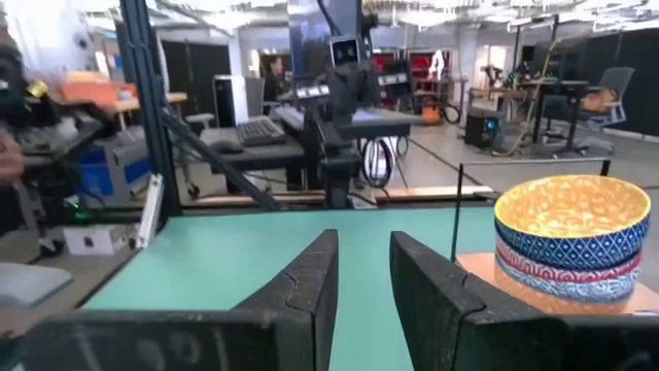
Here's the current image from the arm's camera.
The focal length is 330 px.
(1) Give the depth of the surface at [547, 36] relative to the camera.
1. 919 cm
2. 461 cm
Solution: 2. 461 cm
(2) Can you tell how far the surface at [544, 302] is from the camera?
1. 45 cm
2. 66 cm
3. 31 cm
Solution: 3. 31 cm
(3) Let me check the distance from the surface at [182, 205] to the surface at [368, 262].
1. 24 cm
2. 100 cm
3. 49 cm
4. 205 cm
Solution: 3. 49 cm
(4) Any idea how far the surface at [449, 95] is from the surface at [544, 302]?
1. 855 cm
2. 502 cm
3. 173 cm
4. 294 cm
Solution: 2. 502 cm
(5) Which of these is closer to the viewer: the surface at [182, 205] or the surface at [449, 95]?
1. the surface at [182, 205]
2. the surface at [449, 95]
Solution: 1. the surface at [182, 205]
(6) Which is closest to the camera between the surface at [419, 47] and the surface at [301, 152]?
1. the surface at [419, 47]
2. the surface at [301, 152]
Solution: 2. the surface at [301, 152]
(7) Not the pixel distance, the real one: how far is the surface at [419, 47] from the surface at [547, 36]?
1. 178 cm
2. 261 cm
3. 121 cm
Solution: 1. 178 cm
